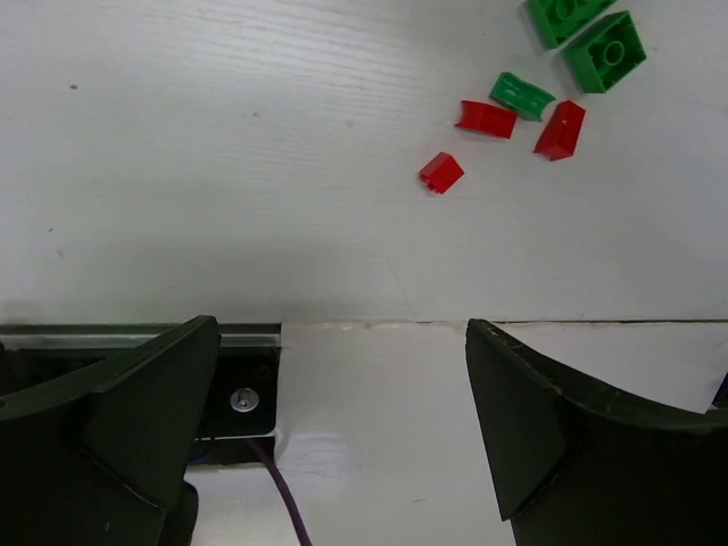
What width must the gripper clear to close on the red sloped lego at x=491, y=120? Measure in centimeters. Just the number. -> 1.6
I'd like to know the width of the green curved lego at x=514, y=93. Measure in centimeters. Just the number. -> 1.8
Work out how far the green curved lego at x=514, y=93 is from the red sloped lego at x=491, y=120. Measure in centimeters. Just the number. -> 2.2
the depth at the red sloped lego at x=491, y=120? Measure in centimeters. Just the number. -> 26.7
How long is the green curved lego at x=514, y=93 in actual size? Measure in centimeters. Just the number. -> 3.3
